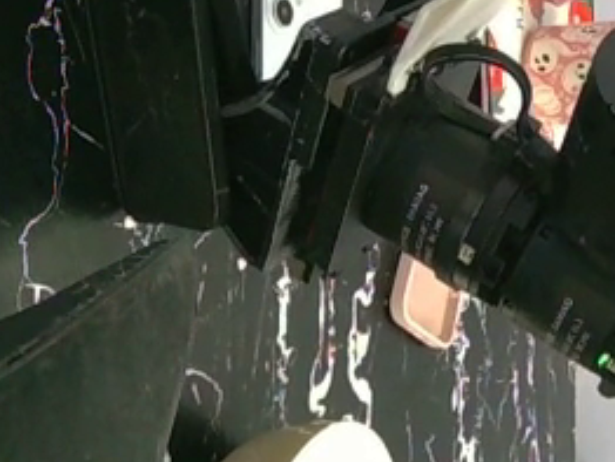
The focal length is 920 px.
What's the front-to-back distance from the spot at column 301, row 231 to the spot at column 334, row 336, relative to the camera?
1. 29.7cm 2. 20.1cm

2

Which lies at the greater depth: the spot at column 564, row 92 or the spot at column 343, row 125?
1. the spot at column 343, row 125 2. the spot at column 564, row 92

2

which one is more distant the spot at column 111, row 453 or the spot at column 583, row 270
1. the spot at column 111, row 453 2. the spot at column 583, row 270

2

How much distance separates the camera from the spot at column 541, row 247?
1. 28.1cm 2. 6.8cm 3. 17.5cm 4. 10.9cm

1

